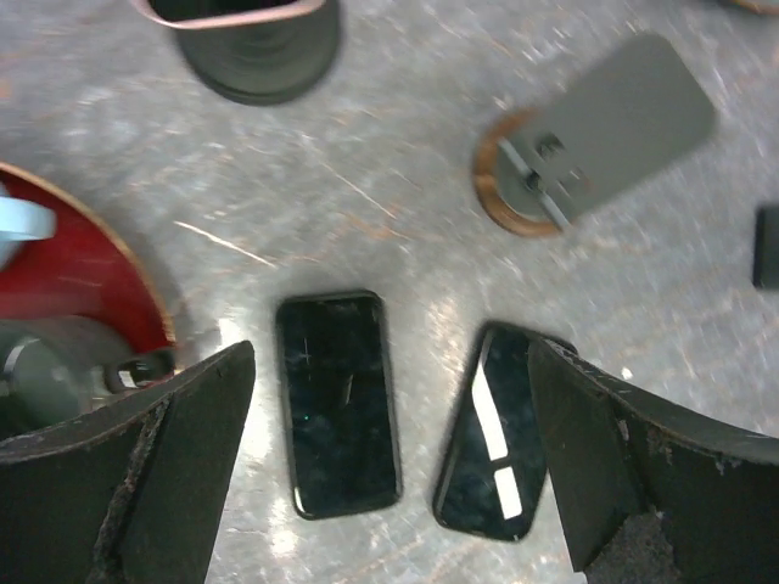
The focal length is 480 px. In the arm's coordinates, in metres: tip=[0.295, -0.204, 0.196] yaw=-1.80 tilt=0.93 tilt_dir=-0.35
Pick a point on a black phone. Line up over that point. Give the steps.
Black phone: at (338, 413)
Going straight down, the gripper lands at: (353, 332)
Offset right in the picture ≈ -0.009 m
Offset up in the picture ≈ -0.054 m
Picture right, in the arm's axes = (cos(yaw), sin(yaw)) = (cos(-1.80), sin(-1.80)) = (-0.227, -0.974)
Picture up, in the arm's axes = (-sin(yaw), cos(yaw)) = (0.974, -0.227)
Move = offset right × picture right + offset up × picture up = -0.009 × (-0.227, -0.974) + (-0.054) × (0.974, -0.227) = (-0.051, 0.021) m
Goal = tip + move = (0.295, -0.204) + (-0.051, 0.021) = (0.244, -0.183) m
Length of the move = √((-0.051)² + 0.021²) = 0.055 m
Already lined up (within 0.02 m)? 0.055 ≥ 0.02, so no
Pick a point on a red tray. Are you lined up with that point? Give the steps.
Red tray: at (82, 273)
Going straight down, the gripper lands at: (353, 332)
Offset right in the picture ≈ -0.171 m
Offset up in the picture ≈ 0.038 m
Picture right, in the arm's axes = (cos(yaw), sin(yaw)) = (cos(-1.80), sin(-1.80)) = (-0.227, -0.974)
Picture up, in the arm's axes = (-sin(yaw), cos(yaw)) = (0.974, -0.227)
Move = offset right × picture right + offset up × picture up = -0.171 × (-0.227, -0.974) + 0.038 × (0.974, -0.227) = (0.076, 0.158) m
Goal = tip + move = (0.295, -0.204) + (0.076, 0.158) = (0.371, -0.046) m
Length of the move = √(0.076² + 0.158²) = 0.175 m
Lined up (within 0.02 m)? 0.175 ≥ 0.02, so no
